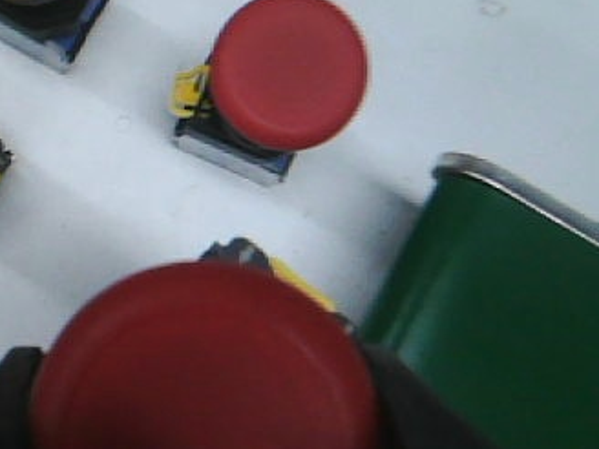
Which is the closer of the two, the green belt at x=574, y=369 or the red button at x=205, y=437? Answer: the red button
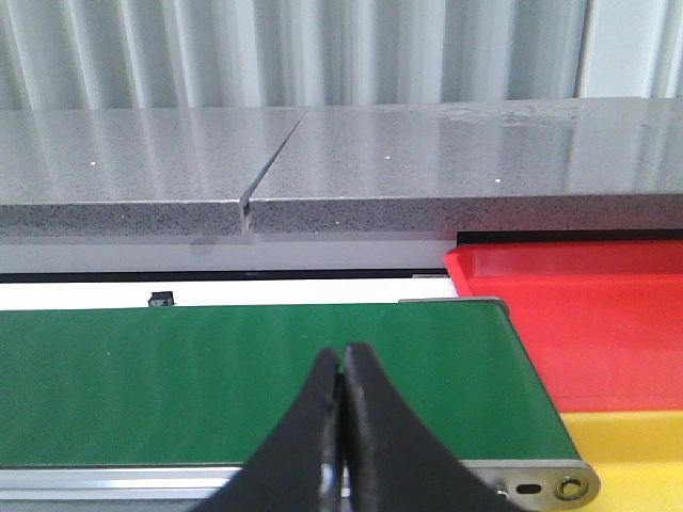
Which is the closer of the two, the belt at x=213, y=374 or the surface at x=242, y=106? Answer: the belt at x=213, y=374
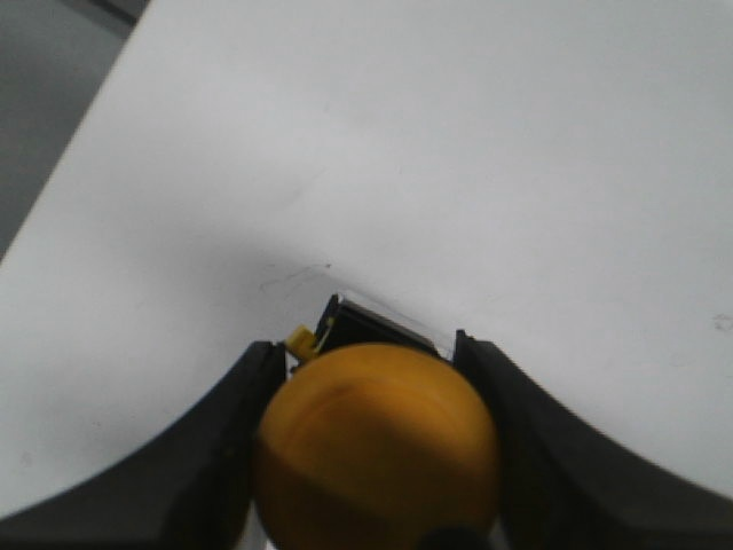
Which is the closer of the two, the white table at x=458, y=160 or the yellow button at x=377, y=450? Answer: the yellow button
